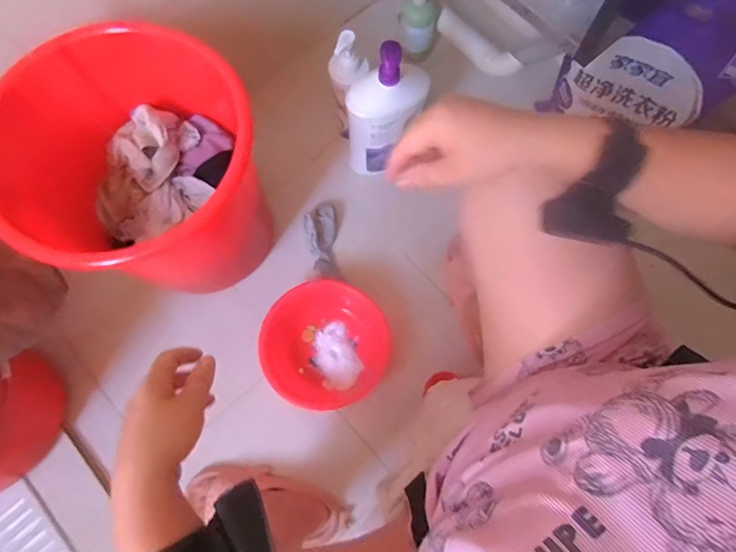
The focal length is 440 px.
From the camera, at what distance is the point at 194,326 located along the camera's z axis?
3.384 feet

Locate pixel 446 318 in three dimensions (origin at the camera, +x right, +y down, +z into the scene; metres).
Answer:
(0.155, 0.084, 0.861)

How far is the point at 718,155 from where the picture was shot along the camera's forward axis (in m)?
0.32

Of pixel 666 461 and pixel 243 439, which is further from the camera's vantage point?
pixel 243 439

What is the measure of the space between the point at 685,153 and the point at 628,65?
0.53 m

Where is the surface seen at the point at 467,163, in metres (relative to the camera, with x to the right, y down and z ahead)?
(0.083, -0.093, 0.364)

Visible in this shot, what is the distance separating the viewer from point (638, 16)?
2.280 feet

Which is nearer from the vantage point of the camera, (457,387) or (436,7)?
(457,387)

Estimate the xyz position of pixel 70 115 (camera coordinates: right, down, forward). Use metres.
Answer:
(-0.440, -0.238, 0.673)

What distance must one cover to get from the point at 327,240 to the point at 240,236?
0.573ft

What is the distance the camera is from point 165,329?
3.214ft

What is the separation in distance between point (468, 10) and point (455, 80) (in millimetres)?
155

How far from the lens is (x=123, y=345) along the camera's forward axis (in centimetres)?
90.6

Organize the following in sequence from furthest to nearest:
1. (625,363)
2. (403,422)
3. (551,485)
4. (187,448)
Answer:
(403,422), (625,363), (187,448), (551,485)

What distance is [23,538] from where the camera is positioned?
0.79m

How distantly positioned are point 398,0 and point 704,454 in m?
1.09

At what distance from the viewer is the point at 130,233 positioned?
773 millimetres

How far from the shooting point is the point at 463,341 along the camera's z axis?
2.758 ft

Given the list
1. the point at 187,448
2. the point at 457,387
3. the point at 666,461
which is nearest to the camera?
the point at 666,461

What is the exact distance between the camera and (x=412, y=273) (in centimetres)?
89.2

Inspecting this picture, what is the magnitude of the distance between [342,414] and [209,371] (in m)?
0.46

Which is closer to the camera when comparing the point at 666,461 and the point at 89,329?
the point at 666,461

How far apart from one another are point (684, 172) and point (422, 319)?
586 mm
